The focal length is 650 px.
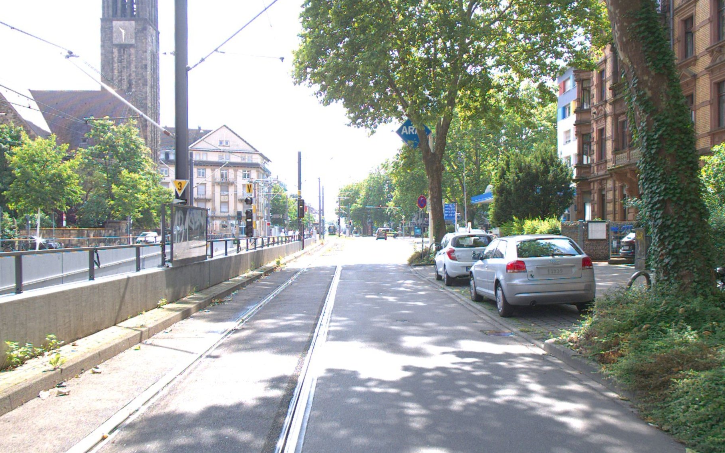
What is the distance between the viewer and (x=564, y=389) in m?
6.32

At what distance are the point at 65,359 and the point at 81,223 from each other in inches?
2596

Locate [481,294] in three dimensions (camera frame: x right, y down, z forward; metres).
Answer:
(2.62, 1.42, 14.17)

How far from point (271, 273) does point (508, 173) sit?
2263cm

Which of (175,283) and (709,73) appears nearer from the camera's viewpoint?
(175,283)

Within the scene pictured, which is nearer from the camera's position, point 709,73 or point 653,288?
point 653,288

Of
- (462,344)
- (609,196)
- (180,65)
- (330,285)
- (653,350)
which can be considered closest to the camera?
(653,350)

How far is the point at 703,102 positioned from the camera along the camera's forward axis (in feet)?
95.0

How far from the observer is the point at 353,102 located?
3144 cm

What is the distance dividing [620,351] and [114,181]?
76.5 m

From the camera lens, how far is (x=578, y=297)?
11404 mm

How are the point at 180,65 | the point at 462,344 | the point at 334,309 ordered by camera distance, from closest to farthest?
the point at 462,344 → the point at 334,309 → the point at 180,65

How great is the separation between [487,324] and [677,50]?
503 cm

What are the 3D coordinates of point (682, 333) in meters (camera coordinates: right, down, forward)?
(3.26, 1.03, 6.54)

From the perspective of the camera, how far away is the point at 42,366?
670 centimetres

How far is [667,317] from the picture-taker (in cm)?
667

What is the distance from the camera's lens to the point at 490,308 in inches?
507

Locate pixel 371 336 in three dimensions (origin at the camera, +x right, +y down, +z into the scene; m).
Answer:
(0.13, 1.53, 9.50)

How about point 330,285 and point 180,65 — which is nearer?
point 180,65

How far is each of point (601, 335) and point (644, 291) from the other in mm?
934

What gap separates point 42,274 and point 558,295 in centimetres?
1995

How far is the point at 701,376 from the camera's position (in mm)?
5144

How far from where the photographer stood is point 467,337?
9512 mm
